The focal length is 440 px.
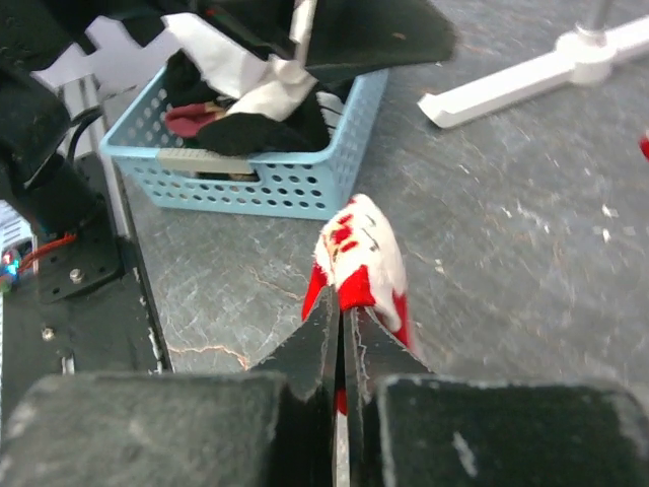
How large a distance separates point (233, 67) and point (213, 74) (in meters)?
0.023

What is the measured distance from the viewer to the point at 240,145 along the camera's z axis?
1.021ft

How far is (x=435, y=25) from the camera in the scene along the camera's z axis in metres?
0.180

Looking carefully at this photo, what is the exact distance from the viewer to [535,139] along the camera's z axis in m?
0.399

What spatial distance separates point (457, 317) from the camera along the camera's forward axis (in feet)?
0.999

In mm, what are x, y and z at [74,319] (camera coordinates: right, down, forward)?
(-203, 62, 366)

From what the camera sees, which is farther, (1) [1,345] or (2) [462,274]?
(1) [1,345]

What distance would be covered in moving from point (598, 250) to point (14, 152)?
441mm

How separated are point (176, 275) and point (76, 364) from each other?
98 mm

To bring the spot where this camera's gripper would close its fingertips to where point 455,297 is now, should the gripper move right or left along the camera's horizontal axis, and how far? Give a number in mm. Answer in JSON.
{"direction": "right", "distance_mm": 89}

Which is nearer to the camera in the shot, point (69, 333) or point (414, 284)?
point (414, 284)

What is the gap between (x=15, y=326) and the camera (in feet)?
1.224

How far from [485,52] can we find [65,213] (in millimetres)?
476

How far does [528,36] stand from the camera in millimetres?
509

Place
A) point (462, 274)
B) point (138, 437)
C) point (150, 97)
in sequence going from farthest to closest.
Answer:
point (150, 97) → point (462, 274) → point (138, 437)

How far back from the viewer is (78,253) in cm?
40.5

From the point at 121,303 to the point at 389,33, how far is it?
0.301 meters

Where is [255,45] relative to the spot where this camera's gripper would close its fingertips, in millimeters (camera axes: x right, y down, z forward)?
(-39, -110, 57)

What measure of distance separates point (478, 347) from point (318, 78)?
0.197m

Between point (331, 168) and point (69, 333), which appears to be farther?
point (69, 333)

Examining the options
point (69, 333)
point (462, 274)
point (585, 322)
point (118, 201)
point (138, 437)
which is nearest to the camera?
point (138, 437)

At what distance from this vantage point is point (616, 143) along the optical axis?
1.233 ft

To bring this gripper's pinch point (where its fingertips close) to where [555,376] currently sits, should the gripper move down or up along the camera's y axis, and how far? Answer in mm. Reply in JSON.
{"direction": "down", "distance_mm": 66}

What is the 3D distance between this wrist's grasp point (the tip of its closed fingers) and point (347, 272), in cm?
1.6

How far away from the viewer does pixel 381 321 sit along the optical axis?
12.3 centimetres

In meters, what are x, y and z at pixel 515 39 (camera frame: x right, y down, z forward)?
(0.229, -0.245, 0.510)

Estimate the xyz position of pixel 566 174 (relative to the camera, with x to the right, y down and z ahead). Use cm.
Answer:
(20.9, -6.0, 36.5)
